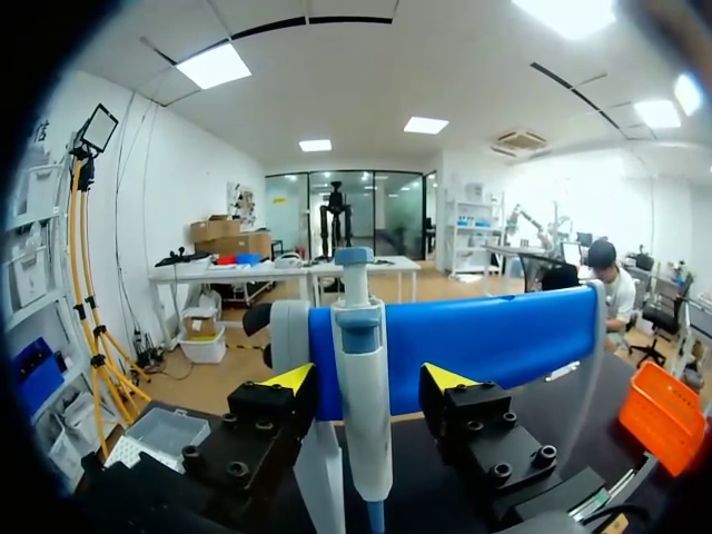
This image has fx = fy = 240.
[request] Now find how far the point at (464,189) is from the pipette at (362,412). I need it in feet. A rough figure will do.
[reply] Just about 16 feet.
[request] Which of the pipette at (362,412) or the blue stand at (490,337) is the shorter distance from the camera?
[reply] The nearer one is the pipette.
[request] Which of the point at (188,305) or the point at (464,189) is the shorter distance from the camera?
[reply] The point at (188,305), I think.
[request] Ranking the point at (456,115) and the point at (496,166) by distance from the camera, which comes out farther?
[reply] The point at (496,166) is deeper.
